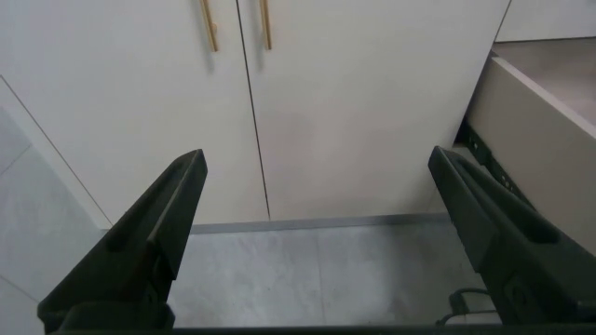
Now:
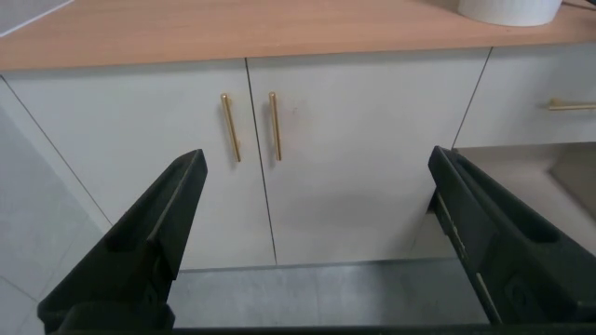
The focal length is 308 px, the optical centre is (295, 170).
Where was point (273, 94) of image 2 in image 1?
out of view
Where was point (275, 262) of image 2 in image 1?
[268, 217]
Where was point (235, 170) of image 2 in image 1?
[213, 70]
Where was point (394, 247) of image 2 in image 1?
[410, 198]
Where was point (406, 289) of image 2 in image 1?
[423, 252]
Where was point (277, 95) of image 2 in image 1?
out of view
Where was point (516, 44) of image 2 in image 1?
out of view
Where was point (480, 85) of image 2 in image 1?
out of view
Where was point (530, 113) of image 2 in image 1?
out of view
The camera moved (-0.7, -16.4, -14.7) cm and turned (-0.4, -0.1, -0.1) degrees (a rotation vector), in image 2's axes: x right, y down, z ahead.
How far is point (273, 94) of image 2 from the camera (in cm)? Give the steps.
Match in image 1: out of view, so can't triangulate
Estimated depth ≈ 50.7 cm
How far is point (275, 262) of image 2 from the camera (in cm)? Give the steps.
Match in image 1: (268, 217)
Lens distortion: small
Without the rotation = (268, 217) rotated by (0.4, 0.1, 0.1) degrees = (268, 215)
Disparity in y = 215 - 262 = -47 px
Pixels from centre = 215 - 170 = 45 px
Depth = (focal length * move down - pixels from centre * move ahead) / disparity = (308 * (-16.4) - 45 * (-14.7)) / (-47) = (-5051.2 - (-661.5)) / (-47) = -4389.7 / (-47) = 93.4 cm
